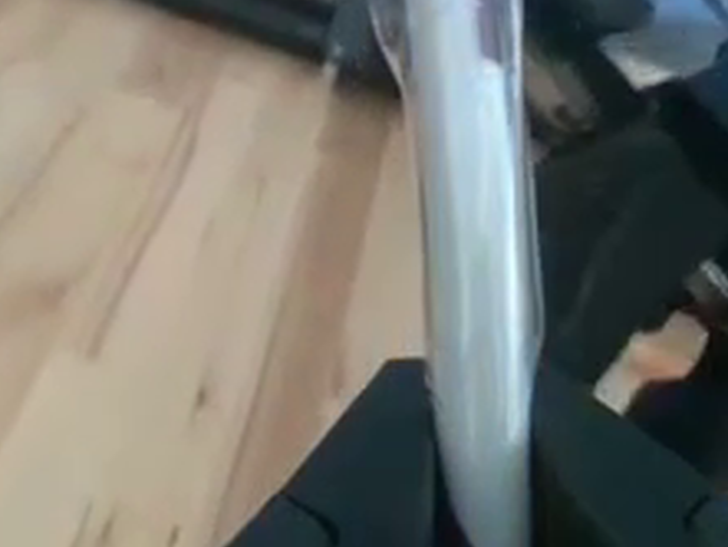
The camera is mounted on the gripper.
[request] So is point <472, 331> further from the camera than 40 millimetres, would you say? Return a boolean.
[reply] True
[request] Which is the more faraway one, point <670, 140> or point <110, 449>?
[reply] point <110, 449>
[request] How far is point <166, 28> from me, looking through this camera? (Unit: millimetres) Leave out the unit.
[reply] 731
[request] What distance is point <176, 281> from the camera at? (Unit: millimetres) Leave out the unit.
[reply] 555
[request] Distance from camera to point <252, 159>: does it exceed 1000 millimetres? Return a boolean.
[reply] False
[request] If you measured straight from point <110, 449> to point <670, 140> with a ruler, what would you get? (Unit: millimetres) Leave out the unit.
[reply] 324
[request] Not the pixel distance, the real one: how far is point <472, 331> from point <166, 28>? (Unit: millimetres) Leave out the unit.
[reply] 683
